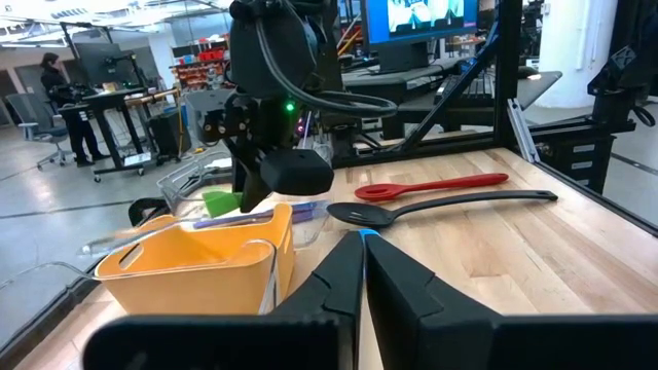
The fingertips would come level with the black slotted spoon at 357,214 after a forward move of 36.6 cm.
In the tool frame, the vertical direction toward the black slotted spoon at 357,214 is down.
